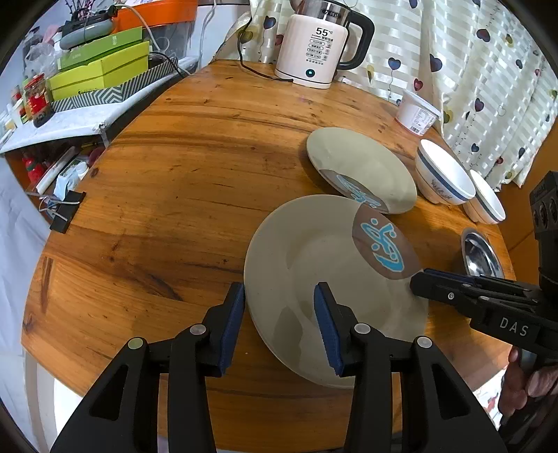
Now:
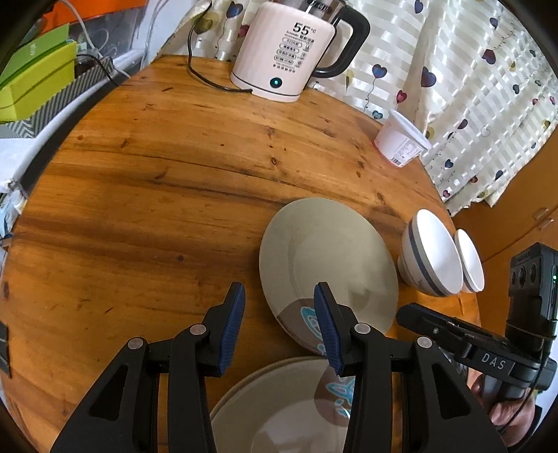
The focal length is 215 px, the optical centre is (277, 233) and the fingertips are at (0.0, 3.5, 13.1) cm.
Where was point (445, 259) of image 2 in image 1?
[457, 175]
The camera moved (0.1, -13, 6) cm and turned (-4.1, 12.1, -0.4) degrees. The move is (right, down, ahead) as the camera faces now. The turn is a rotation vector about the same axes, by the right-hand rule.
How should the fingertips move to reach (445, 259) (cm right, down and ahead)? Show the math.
In image 1: (457, 175)
Lens distortion: too large to triangulate
Depth ≈ 22.6 cm
Right of the camera ≈ 22.9 cm
Down from the camera ≈ 3.5 cm
Offset = (right, down, depth) - fingertips = (22.9, 3.5, 22.6) - (0.0, 3.5, 13.1) = (22.9, 0.0, 9.5) cm
Between the fingers? no
